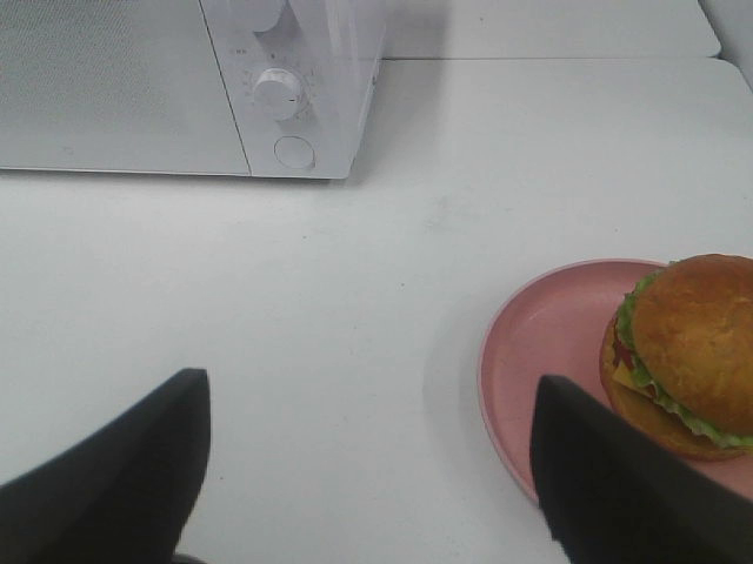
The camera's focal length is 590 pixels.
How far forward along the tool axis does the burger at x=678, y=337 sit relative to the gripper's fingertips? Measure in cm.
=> approximately 17.0 cm
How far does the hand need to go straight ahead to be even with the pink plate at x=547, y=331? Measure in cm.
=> approximately 27.1 cm
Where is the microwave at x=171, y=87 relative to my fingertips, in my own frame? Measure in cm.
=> left: 15.9 cm, up: 3.1 cm, forward: 40.2 cm
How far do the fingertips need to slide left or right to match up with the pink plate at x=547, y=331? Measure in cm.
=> right: 12.8 cm
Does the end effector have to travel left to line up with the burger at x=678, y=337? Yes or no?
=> no
